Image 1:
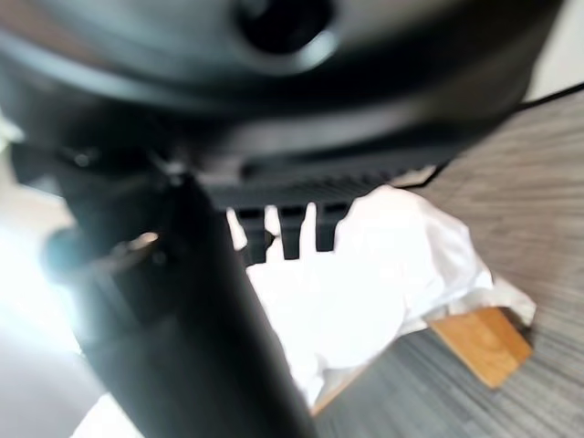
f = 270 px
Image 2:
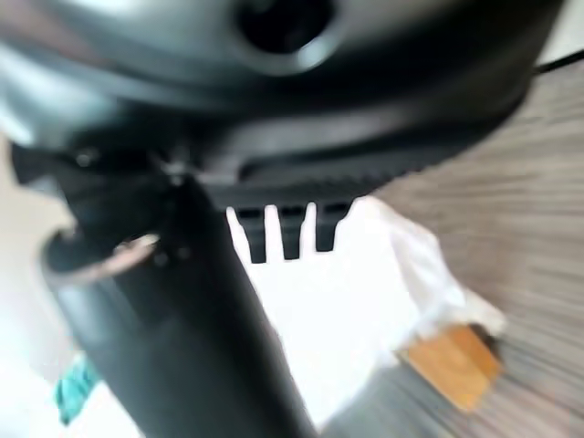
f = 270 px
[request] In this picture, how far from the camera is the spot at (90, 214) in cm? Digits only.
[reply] 11.3
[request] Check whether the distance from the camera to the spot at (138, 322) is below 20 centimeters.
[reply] Yes
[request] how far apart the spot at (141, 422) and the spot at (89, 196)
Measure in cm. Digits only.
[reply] 9.7
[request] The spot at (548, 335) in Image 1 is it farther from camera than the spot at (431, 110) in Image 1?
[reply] Yes
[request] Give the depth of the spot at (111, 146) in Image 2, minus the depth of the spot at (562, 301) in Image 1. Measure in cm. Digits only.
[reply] -61.0
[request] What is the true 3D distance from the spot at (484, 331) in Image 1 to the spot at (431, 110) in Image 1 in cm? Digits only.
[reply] 80.3
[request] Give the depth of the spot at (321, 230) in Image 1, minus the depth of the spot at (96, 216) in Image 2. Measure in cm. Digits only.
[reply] 4.5
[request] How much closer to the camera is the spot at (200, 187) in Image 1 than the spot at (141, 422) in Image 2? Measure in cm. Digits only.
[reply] 3.6
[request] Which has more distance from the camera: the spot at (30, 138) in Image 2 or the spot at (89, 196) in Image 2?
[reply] spot at (89, 196) in Image 2
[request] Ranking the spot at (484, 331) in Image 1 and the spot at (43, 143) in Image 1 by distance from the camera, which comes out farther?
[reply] spot at (484, 331) in Image 1
